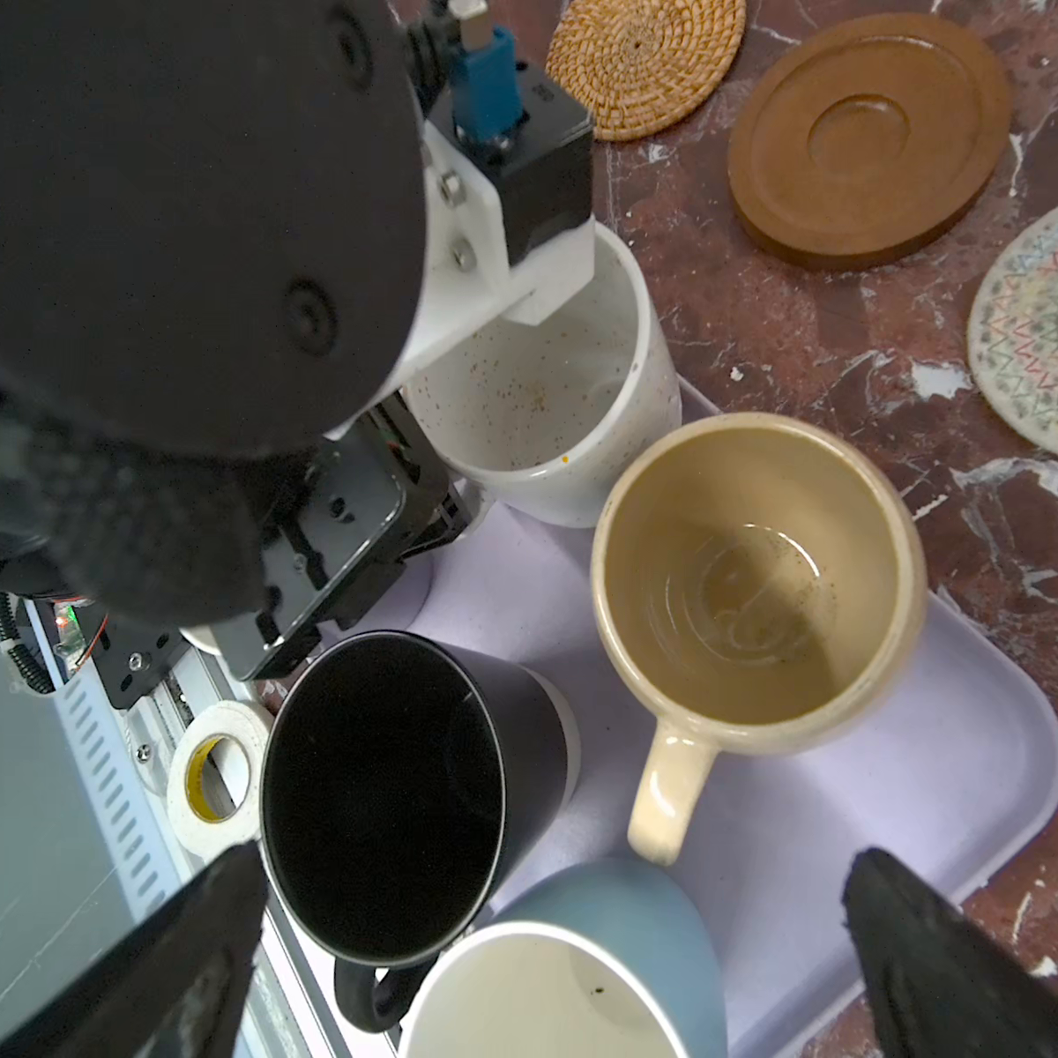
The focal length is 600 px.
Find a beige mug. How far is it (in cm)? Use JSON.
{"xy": [756, 585], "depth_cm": 23.7}
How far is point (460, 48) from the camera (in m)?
0.122
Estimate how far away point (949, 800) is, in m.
0.212
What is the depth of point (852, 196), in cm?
25.7
